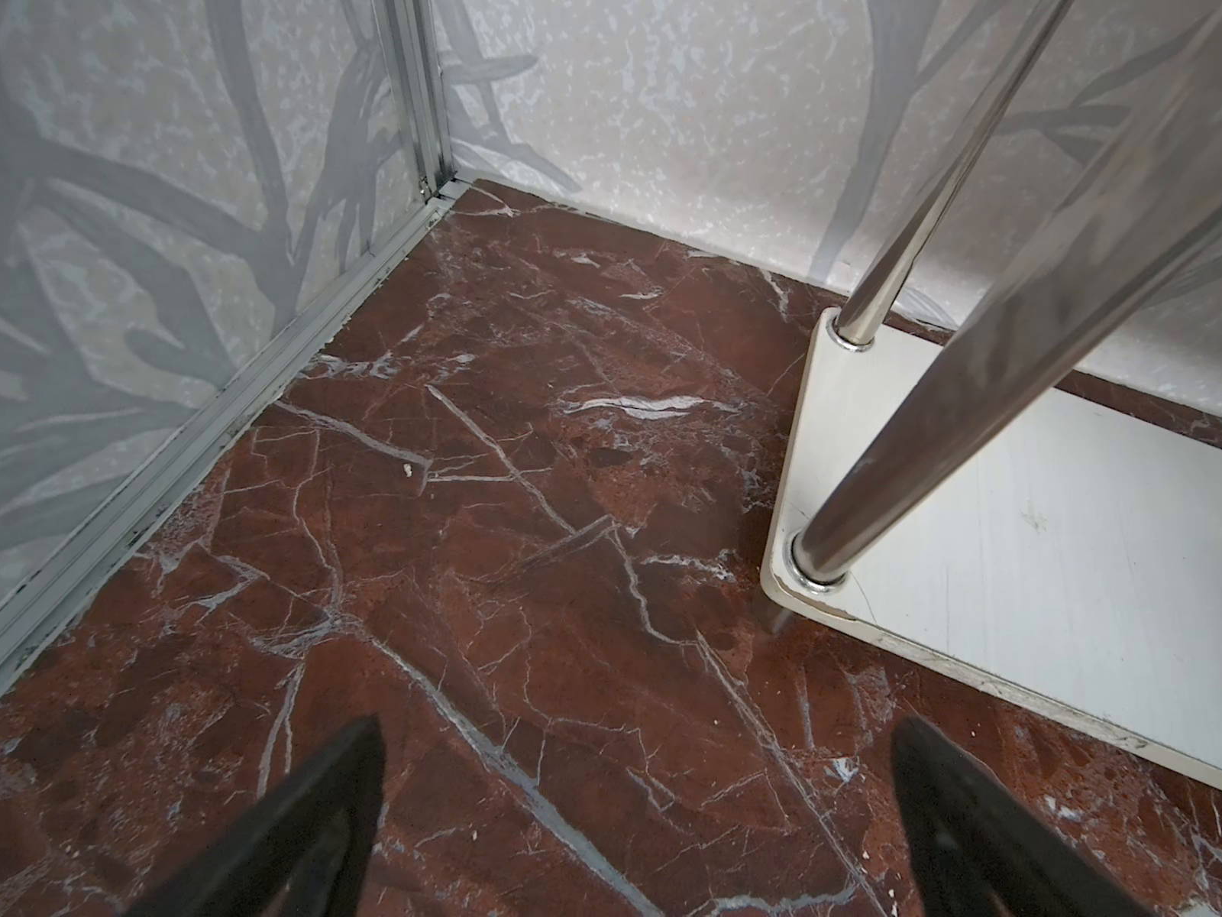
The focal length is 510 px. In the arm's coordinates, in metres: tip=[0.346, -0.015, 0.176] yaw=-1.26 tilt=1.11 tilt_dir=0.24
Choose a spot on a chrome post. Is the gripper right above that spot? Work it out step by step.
Chrome post: at (1131, 227)
Spot straight below the gripper: (576, 823)
Offset right in the image ≈ 0.088 m
Offset up in the image ≈ 0.079 m
Image right, in the arm's axes = (cos(yaw), sin(yaw)) = (cos(-1.26), sin(-1.26)) = (0.306, -0.952)
Image up, in the arm's axes = (-sin(yaw), cos(yaw)) = (0.952, 0.306)
Move = offset right × image right + offset up × image up = 0.088 × (0.306, -0.952) + 0.079 × (0.952, 0.306) = (0.102, -0.060) m
New position = tip + move = (0.346, -0.015) + (0.102, -0.060) = (0.448, -0.075) m
Length of the move = √(0.102² + (-0.060)²) = 0.118 m
Lined up (within 0.02 m)? 0.118 ≥ 0.02, so no
